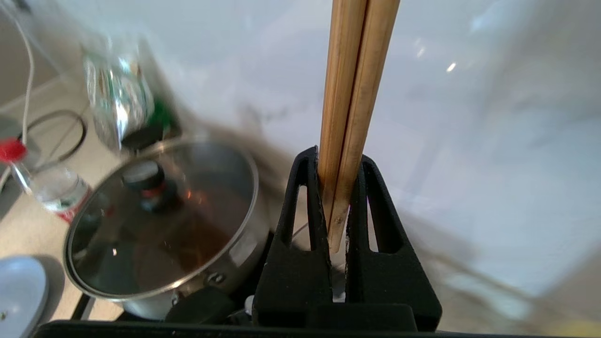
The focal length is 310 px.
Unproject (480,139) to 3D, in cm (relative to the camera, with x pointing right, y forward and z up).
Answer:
(14.9, 25.7, 2.9)

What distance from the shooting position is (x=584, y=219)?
0.248m

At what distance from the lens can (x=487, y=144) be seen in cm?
25.6

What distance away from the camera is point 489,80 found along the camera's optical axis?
229 millimetres

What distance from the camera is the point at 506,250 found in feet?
1.016

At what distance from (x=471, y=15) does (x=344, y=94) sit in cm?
18.9

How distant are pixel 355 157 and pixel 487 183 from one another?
0.228 meters

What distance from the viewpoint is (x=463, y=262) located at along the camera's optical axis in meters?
0.351

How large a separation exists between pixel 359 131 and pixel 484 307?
0.344 metres

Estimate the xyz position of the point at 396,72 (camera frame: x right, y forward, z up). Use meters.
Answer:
(0.083, 0.271, 0.090)

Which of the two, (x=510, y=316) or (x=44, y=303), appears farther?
(x=44, y=303)

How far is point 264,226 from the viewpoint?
1.378ft

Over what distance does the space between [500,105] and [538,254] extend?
0.163 m

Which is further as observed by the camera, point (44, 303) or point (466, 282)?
point (44, 303)

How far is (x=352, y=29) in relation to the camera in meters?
0.075

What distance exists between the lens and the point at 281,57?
360 mm

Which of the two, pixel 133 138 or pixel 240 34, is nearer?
pixel 240 34
